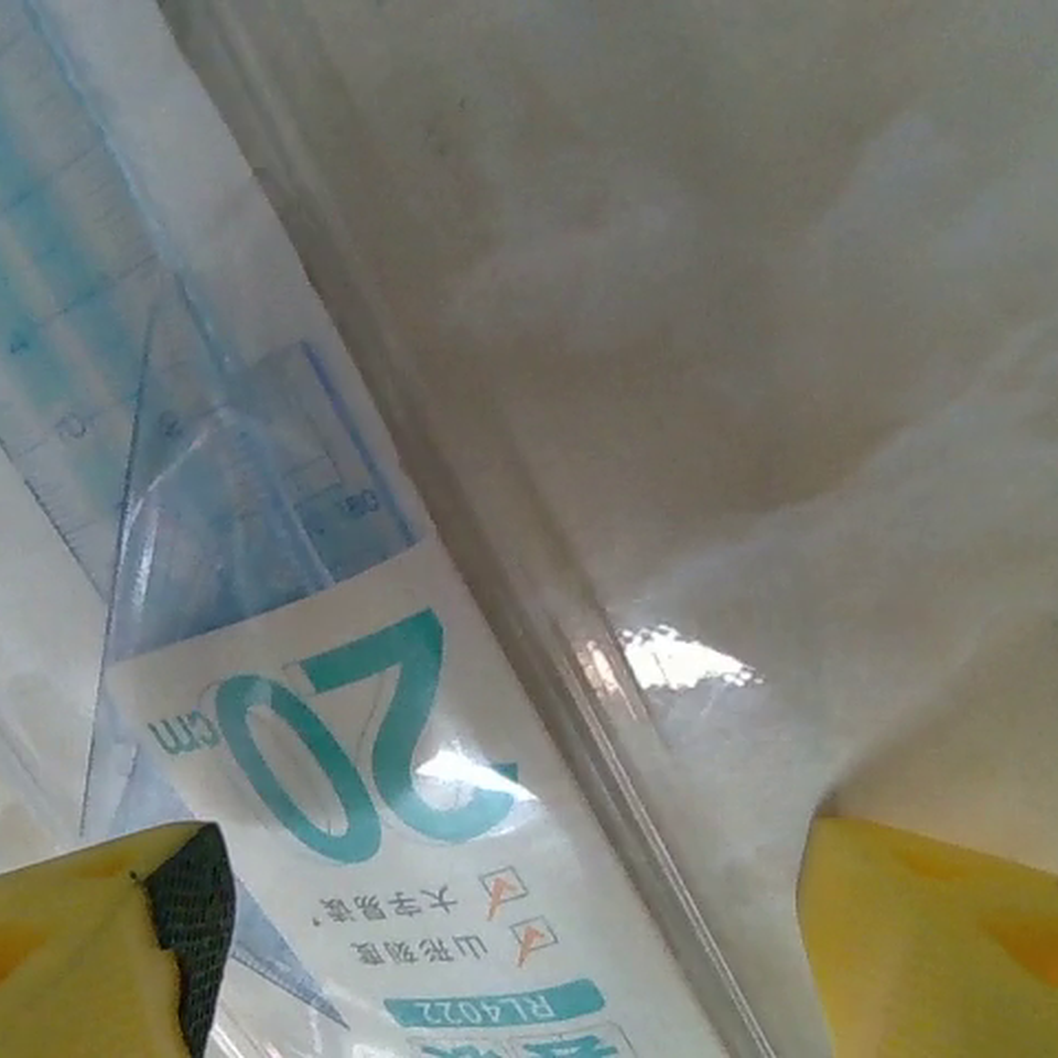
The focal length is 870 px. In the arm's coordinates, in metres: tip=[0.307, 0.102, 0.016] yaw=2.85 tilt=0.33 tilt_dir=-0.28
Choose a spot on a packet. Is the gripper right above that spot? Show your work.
Packet: at (358, 752)
Going straight down, the gripper lands at: (515, 866)
Error right in the picture ≈ -0.017 m
Error up in the picture ≈ 0.013 m
Picture right, in the arm's axes = (cos(yaw), sin(yaw)) = (cos(2.85), sin(2.85)) = (-0.958, 0.287)
Picture up, in the arm's axes = (-sin(yaw), cos(yaw)) = (-0.287, -0.958)
Move = error right × picture right + error up × picture up = -0.017 × (-0.958, 0.287) + 0.013 × (-0.287, -0.958) = (0.013, -0.017) m
Target = tip + move = (0.307, 0.102) + (0.013, -0.017) = (0.320, 0.085) m
Length of the move = √(0.013² + (-0.017)²) = 0.021 m
Lined up (within 0.02 m)? 0.021 ≥ 0.02, so no
